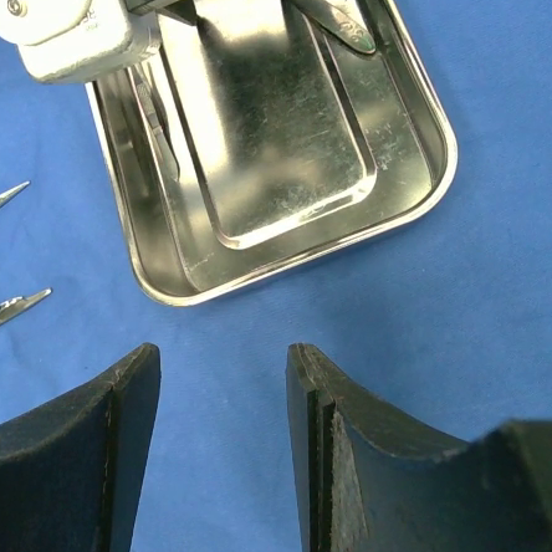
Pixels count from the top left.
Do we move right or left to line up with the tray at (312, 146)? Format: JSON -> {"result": "right"}
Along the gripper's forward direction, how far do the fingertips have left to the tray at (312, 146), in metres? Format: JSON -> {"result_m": 0.150}
